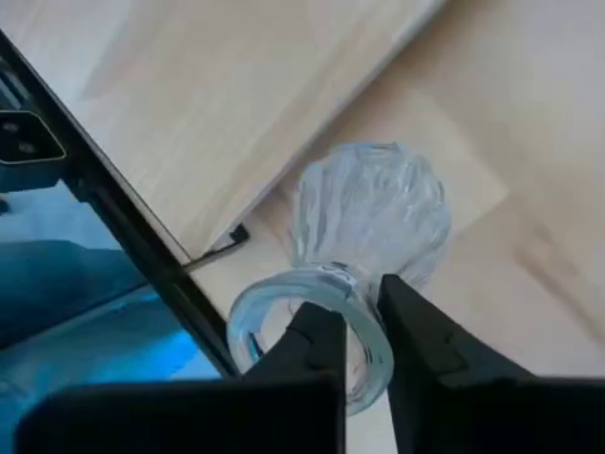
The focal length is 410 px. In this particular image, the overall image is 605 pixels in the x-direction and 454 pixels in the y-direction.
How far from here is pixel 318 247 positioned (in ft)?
0.41

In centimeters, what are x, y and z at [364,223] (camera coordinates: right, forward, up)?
(1.9, 12.5, 0.1)

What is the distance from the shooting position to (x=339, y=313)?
0.262 ft

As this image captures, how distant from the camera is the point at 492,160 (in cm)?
19.8

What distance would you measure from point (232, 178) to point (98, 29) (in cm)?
10.6

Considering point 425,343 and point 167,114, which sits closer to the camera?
point 425,343

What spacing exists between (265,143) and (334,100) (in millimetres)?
39

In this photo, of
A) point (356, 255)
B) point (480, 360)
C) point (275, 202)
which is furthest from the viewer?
point (275, 202)

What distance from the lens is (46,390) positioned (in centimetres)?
30.2

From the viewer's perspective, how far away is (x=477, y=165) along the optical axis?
0.20 metres

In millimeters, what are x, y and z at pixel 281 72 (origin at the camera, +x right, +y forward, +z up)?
(-9, 183, 68)

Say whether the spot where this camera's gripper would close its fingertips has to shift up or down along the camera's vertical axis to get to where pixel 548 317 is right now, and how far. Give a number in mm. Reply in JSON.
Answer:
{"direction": "down", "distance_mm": 28}

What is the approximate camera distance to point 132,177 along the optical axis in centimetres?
22.8

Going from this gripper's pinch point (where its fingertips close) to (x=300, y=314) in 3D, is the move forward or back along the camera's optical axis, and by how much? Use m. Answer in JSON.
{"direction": "back", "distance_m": 0.029}

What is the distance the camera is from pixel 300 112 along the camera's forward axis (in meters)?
0.18

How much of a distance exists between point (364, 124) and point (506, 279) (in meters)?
0.11

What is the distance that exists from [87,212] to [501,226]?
0.28m

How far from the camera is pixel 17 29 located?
0.24 metres

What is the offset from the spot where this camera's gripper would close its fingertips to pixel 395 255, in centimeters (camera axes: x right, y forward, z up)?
(1.0, 1.3, 1.0)

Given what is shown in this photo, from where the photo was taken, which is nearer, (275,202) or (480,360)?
(480,360)

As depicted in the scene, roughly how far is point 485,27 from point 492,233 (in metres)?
0.10

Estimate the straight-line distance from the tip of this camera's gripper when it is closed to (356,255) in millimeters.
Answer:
15

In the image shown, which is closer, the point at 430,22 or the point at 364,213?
the point at 364,213

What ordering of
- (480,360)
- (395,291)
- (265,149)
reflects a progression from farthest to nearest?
(265,149) → (395,291) → (480,360)

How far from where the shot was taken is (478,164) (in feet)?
0.66

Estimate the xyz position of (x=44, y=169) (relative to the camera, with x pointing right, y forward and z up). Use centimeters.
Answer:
(-16.6, 27.6, 3.7)

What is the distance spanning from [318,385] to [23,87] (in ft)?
1.15
